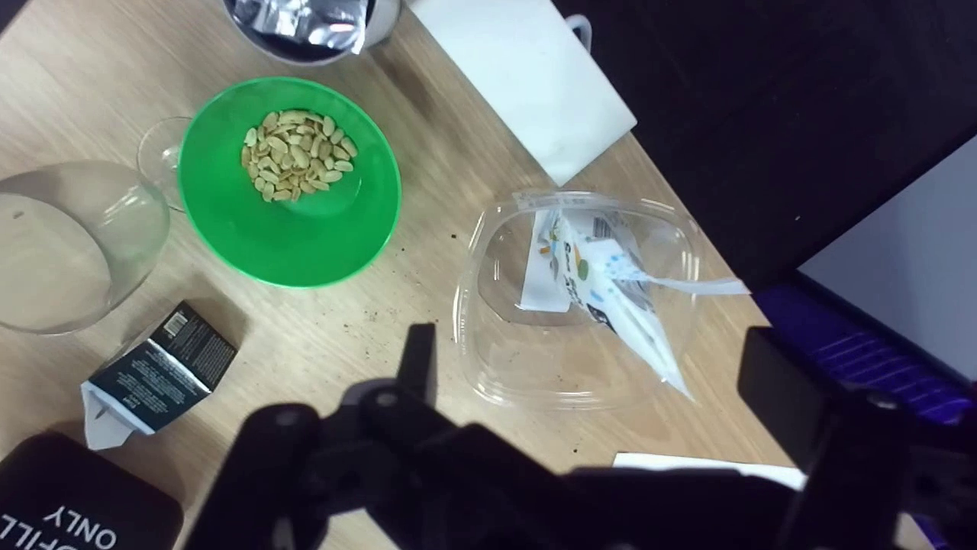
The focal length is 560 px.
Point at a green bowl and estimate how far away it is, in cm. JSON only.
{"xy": [303, 243], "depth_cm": 45.5}
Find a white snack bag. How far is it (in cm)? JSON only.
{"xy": [588, 241], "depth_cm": 36.2}
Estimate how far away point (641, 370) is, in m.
0.557
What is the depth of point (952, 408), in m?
0.872
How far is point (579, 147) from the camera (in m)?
0.406
